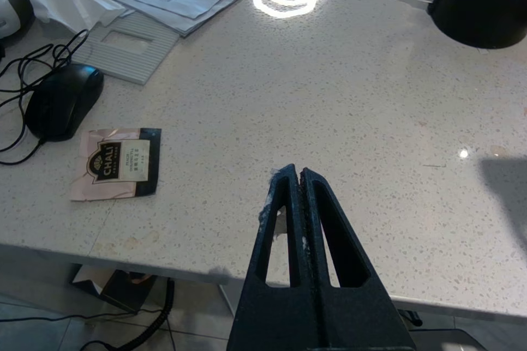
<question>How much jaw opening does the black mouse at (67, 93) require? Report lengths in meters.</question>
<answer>0.063 m</answer>
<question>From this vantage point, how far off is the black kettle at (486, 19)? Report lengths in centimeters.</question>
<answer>45.1 cm</answer>
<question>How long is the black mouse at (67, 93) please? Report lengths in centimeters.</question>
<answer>10.5 cm</answer>
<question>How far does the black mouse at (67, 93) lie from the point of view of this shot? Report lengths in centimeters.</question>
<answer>40.8 cm</answer>
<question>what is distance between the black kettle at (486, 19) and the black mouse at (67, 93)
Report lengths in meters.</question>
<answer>0.522 m</answer>
